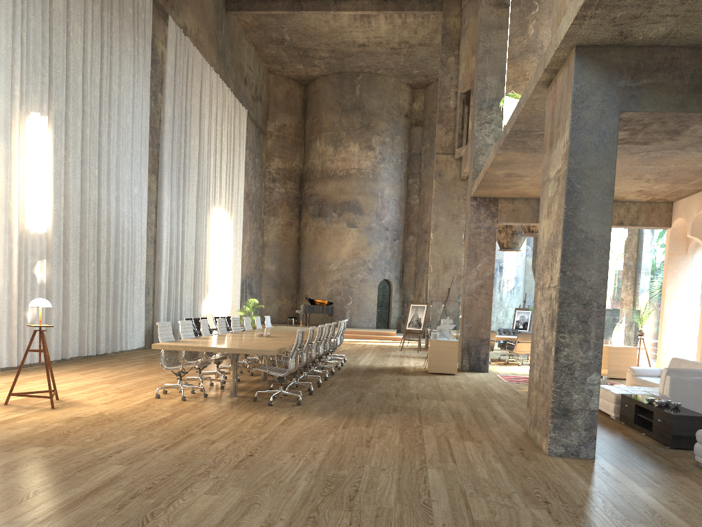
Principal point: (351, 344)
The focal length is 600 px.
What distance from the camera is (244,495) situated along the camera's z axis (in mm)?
4236

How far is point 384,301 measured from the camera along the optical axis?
91.3 ft

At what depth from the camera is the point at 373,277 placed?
27.2 m

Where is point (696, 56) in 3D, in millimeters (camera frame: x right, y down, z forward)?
(3146, -2621, 5479)

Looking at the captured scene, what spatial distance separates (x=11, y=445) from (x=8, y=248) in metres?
5.89

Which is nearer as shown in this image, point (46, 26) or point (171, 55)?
point (46, 26)

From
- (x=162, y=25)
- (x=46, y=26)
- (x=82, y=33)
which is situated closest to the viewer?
(x=46, y=26)

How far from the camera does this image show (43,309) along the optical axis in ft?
35.6

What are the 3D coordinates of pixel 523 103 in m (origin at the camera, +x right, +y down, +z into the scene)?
(2.07, -2.90, 7.24)

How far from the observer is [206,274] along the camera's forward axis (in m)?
19.6

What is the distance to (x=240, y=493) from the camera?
4.28m

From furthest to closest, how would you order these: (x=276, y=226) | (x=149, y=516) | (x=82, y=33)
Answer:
(x=276, y=226)
(x=82, y=33)
(x=149, y=516)

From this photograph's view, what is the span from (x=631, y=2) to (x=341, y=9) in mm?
17854

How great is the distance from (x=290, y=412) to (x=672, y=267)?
384 inches

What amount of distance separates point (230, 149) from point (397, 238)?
937cm

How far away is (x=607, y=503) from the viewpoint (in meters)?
4.43

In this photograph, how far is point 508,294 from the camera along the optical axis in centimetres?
2694

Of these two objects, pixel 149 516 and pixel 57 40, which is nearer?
pixel 149 516

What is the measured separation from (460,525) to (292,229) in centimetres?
2564

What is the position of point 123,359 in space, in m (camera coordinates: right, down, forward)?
(-4.86, 0.30, 12.88)

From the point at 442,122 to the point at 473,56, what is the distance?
84.4 inches

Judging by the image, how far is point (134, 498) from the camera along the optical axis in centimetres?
408
